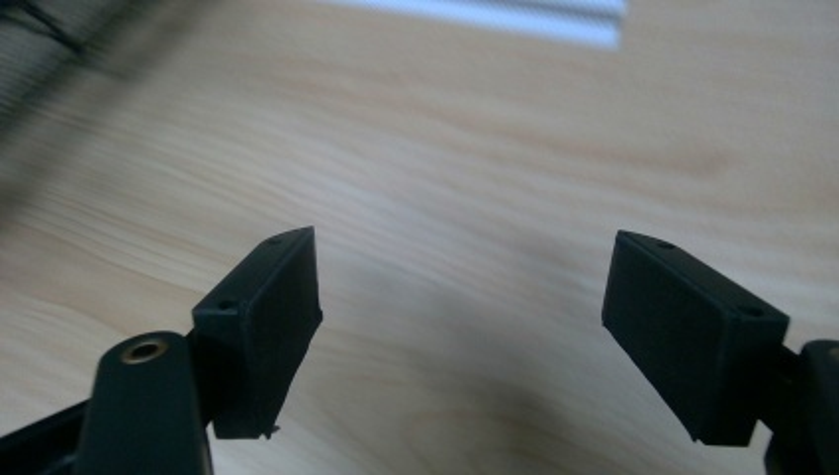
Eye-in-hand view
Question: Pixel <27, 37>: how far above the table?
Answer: 18 mm

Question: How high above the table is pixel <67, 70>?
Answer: 0 mm

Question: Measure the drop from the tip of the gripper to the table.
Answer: 33 mm

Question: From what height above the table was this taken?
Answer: 137 mm

